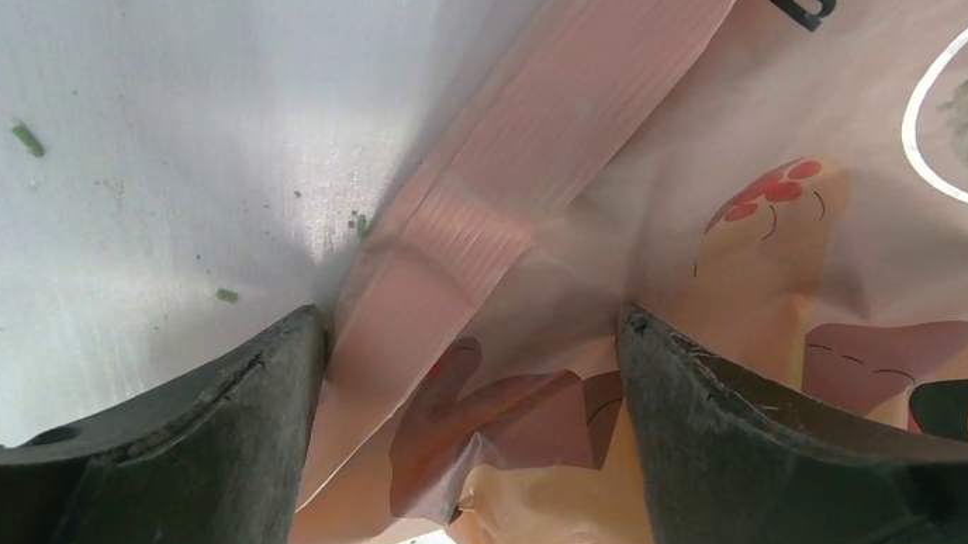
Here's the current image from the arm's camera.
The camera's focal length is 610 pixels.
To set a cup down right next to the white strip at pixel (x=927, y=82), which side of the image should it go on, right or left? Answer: Right.
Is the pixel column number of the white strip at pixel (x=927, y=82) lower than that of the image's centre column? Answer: No.
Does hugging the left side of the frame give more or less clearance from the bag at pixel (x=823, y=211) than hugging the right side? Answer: More.
